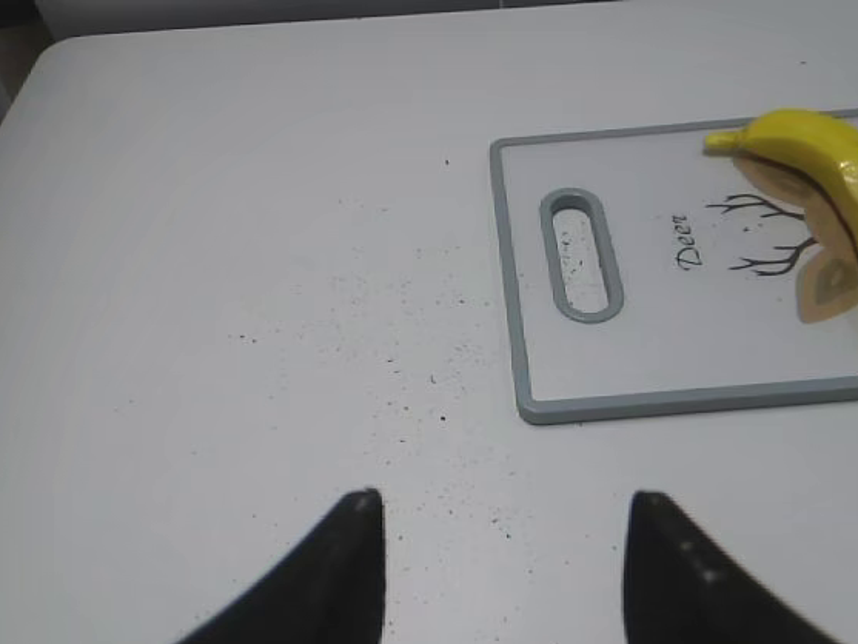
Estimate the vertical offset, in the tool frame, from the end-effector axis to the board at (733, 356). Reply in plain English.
The up/down move of the end effector in its own frame that lines it up with the board at (733, 356) is 0.07 metres down.
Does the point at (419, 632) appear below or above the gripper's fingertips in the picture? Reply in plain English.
In the picture, the point at (419, 632) is below the gripper's fingertips.
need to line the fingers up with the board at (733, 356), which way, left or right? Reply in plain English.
In the photo, the board at (733, 356) is found to the right of the gripper.
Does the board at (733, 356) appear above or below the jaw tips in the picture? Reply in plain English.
In the picture, the board at (733, 356) is above the jaw tips.
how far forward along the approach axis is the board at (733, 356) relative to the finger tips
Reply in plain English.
In the gripper's forward direction, the gap from the tips to the board at (733, 356) measures 0.27 metres.
